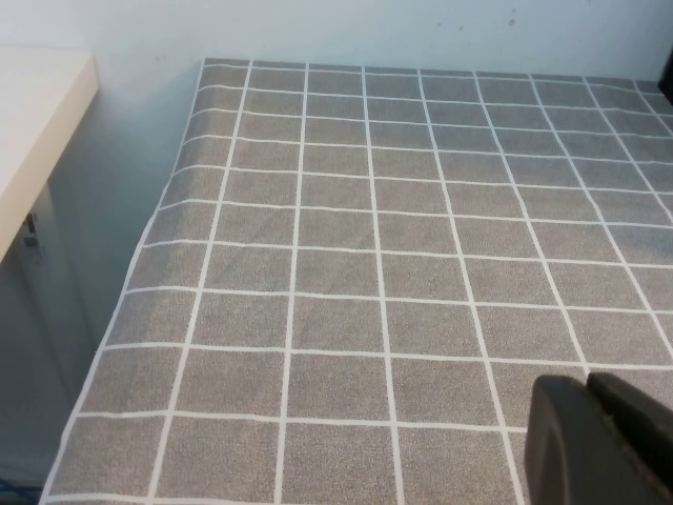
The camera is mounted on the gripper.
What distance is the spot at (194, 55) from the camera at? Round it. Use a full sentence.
From where the picture was taken, the spot at (194, 55) is about 23 in away.
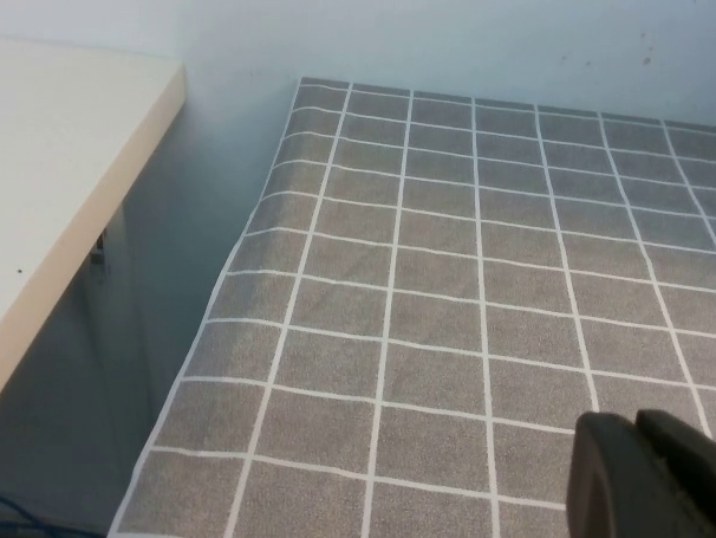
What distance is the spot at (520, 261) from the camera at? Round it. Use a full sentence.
From where the picture was taken, the spot at (520, 261) is about 17 in away.
